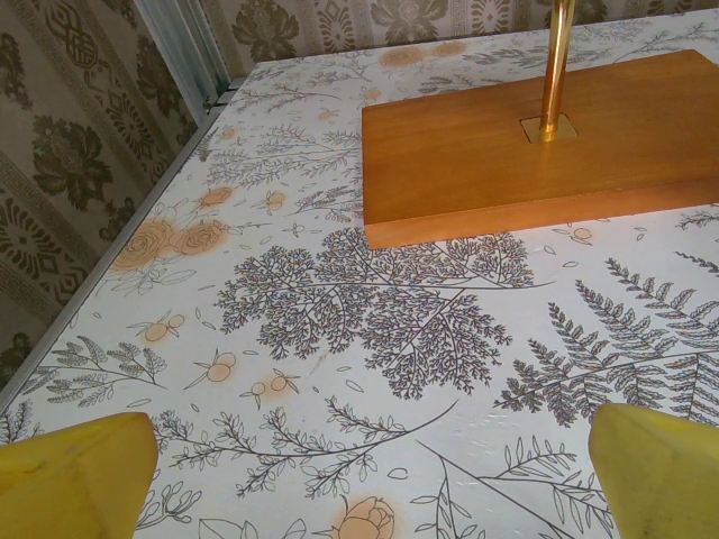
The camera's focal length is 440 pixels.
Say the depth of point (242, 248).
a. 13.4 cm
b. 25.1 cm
b. 25.1 cm
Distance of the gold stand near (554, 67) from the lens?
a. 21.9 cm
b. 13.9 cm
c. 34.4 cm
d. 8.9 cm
a. 21.9 cm
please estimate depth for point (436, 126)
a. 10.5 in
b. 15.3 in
a. 10.5 in
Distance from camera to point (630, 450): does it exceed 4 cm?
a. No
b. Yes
b. Yes
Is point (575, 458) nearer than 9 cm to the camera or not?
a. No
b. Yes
a. No
